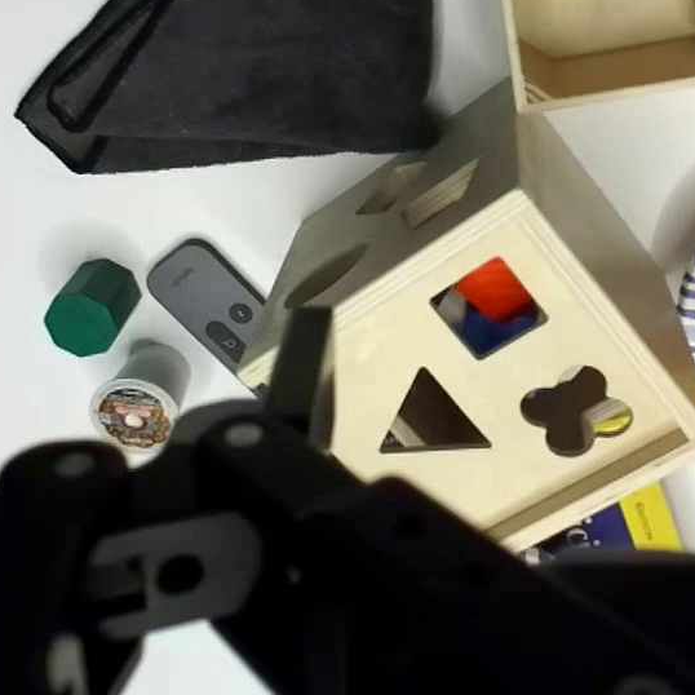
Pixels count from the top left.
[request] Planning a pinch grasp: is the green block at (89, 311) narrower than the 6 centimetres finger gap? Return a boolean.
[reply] true
